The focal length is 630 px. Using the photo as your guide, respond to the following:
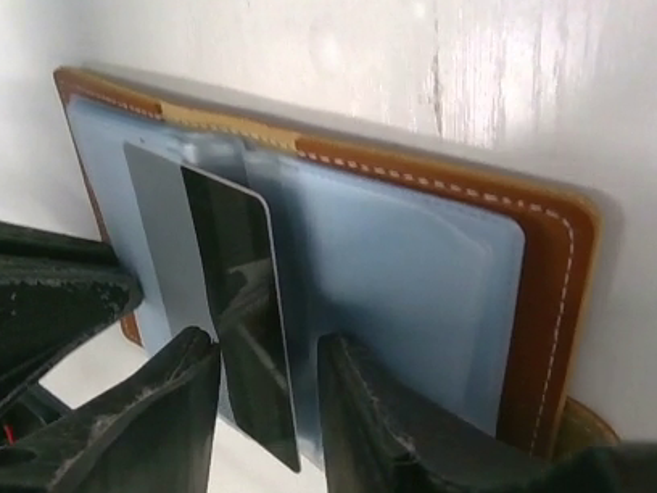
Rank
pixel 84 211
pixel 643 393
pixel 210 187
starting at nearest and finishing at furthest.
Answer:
pixel 643 393 → pixel 210 187 → pixel 84 211

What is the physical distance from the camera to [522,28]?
0.097m

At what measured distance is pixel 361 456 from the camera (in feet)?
0.276

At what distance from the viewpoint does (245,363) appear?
6.42 inches

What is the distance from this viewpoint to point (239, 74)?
140 mm

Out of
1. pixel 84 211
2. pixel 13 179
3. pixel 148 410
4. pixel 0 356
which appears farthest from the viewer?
pixel 13 179

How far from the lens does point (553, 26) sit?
0.310 feet

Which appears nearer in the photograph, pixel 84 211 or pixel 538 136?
pixel 538 136

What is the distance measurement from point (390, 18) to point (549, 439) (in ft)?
0.270

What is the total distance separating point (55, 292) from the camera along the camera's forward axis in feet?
0.584

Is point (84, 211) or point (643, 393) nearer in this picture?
point (643, 393)

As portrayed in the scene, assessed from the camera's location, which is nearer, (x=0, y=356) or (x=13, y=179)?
(x=0, y=356)

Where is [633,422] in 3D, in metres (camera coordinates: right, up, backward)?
(0.053, -0.031, -0.113)

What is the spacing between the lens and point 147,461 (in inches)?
2.70

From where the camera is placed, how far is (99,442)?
7.5 centimetres

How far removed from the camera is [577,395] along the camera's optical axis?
0.387 ft

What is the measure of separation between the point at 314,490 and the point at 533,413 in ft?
0.319

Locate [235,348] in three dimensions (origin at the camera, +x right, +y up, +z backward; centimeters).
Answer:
(-2.4, -2.7, -16.4)

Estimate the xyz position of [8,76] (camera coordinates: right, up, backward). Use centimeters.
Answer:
(-11.3, 6.0, -21.5)

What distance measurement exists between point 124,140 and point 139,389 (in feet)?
0.273

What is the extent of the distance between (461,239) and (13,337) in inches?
5.32

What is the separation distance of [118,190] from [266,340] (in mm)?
62

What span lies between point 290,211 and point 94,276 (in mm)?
81
